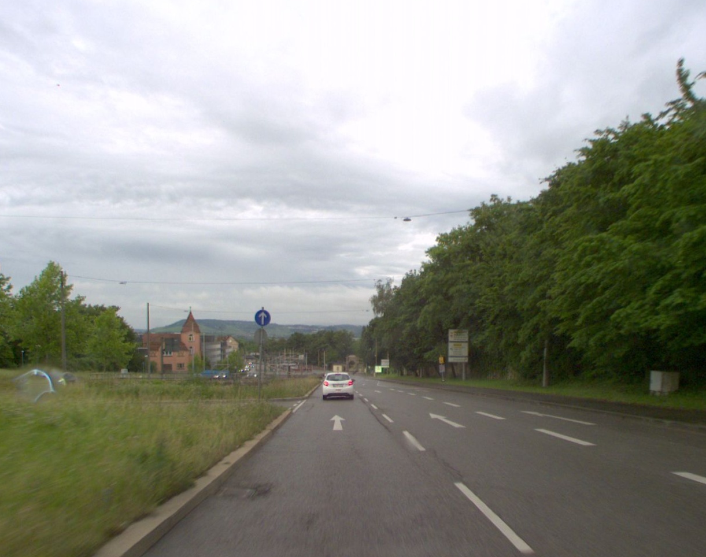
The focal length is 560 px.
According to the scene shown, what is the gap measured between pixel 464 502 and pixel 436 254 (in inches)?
2141

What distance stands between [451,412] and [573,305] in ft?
33.6

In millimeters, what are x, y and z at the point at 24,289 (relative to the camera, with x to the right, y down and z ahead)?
(-35163, 1356, 60388)

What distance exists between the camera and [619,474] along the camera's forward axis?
7.63 meters

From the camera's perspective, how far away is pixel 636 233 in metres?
19.1

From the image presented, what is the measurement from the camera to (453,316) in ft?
178

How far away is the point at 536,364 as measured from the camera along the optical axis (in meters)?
39.1

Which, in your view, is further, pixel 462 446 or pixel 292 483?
pixel 462 446

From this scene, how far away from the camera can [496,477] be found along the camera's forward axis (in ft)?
24.6

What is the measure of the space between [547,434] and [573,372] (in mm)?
23178

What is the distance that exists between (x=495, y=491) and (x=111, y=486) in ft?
14.5

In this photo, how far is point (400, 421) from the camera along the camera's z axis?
1568 centimetres

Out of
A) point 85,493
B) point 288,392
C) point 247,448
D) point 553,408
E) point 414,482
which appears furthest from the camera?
point 288,392

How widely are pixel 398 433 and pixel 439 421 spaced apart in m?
2.94

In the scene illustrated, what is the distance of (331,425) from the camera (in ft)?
48.8

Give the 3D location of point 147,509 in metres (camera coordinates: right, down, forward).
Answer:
(-2.04, 2.26, 5.27)

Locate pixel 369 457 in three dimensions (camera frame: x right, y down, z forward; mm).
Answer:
(294, 3075, 9385)

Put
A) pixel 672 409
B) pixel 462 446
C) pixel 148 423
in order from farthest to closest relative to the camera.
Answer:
pixel 672 409 → pixel 462 446 → pixel 148 423

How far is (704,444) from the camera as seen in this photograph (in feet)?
33.7

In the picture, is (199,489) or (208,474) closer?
(199,489)

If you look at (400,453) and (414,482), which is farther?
(400,453)

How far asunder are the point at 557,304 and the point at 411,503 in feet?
69.9

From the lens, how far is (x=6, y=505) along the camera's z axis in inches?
164
